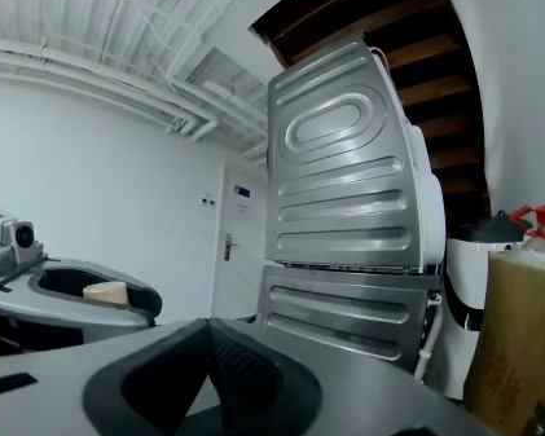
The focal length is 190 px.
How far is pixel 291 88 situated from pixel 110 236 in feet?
5.416

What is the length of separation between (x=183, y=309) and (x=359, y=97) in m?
2.074

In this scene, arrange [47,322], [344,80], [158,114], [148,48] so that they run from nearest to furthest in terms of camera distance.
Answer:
[47,322] → [344,80] → [148,48] → [158,114]

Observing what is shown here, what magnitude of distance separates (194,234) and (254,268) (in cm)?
97.5

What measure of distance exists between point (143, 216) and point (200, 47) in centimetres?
147.8

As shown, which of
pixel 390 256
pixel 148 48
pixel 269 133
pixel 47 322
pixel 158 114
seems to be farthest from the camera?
pixel 158 114

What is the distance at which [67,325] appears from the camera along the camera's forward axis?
5.4 centimetres

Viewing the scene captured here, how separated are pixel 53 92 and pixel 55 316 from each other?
2247 mm

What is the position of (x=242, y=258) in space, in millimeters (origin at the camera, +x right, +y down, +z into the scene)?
(-356, 499, 2390)

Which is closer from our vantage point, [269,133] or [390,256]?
[390,256]

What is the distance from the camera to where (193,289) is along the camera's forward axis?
1.829m

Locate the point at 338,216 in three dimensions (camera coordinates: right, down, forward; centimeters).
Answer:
(18.4, -0.4, 56.1)

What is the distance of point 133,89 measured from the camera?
1.229m

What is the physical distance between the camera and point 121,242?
4.322ft

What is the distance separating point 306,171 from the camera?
2.115 feet

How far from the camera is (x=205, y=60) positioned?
1.372 meters

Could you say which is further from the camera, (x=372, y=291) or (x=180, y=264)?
(x=180, y=264)

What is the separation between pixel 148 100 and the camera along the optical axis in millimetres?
1352

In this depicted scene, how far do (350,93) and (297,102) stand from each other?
0.203m

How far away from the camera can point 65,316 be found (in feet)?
0.178

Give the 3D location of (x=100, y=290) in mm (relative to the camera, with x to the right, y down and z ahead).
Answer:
(-108, 48, 90)

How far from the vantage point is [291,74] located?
0.740 meters

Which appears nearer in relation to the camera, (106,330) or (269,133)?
(106,330)
